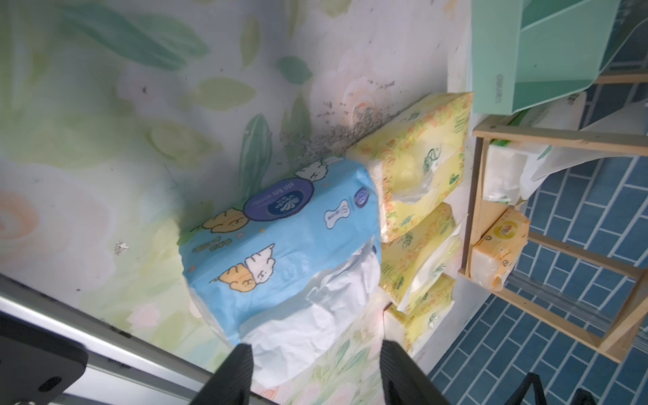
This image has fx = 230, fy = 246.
Q: Give me the in-plane correction for aiming the gripper at the blue pack seen at x=280, y=246. Give it in mm. Reply in plain English.
A: To face the blue pack seen at x=280, y=246 head-on, the hand should translate 22 millimeters left and 9 millimeters up.
Q: Report the distance the blue pack seen at x=280, y=246 lies ahead of the fingertips along the gripper's heading. Give it in mm. Reply in plain English.
A: The fingertips would come level with the blue pack seen at x=280, y=246 after a forward move of 56 millimeters.
